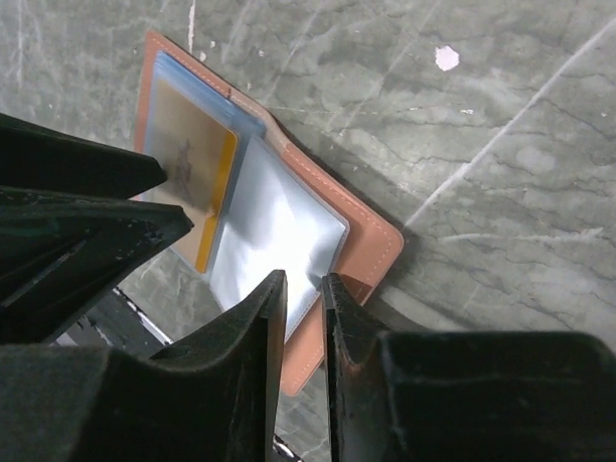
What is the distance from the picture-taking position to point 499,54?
0.109 meters

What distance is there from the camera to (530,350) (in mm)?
32

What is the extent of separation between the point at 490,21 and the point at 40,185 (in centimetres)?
18.3

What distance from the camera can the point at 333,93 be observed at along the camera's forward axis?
0.475 feet

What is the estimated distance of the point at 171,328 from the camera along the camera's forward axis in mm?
280

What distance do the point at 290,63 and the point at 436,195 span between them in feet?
0.246

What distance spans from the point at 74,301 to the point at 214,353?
0.099 m

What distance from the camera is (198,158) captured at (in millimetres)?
198

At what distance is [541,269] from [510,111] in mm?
49

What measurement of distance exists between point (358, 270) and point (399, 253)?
20 millimetres

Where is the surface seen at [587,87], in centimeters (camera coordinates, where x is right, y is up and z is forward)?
(7.2, 3.7, 9.9)

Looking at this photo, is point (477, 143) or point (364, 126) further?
point (364, 126)

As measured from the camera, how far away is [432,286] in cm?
14.4

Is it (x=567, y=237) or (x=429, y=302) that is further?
(x=429, y=302)

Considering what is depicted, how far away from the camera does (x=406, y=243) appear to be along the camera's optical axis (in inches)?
5.72

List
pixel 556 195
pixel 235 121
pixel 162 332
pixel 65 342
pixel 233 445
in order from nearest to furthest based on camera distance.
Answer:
pixel 233 445 → pixel 556 195 → pixel 235 121 → pixel 162 332 → pixel 65 342

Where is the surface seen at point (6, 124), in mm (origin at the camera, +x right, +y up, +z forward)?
(-118, 42, 157)

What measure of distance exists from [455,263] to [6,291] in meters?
0.151

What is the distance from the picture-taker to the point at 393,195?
0.143 meters

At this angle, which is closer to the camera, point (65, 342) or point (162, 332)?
point (162, 332)

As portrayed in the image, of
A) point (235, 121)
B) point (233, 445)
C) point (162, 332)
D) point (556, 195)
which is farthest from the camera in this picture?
point (162, 332)

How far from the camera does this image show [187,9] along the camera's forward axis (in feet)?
0.577

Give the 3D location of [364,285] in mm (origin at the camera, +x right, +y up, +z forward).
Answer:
(22, -21, 155)
